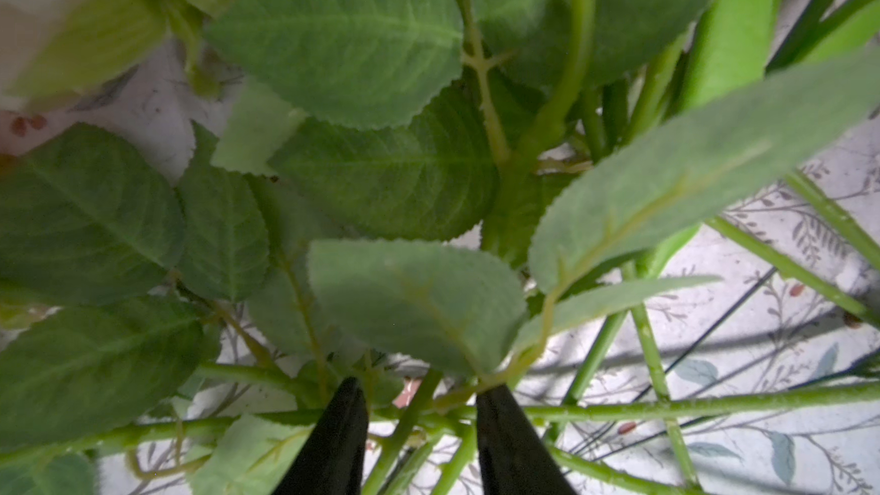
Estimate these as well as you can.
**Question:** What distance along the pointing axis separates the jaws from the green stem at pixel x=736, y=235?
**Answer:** 0.042 m

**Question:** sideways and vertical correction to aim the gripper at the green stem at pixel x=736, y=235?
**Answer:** right by 0.116 m; up by 0.023 m

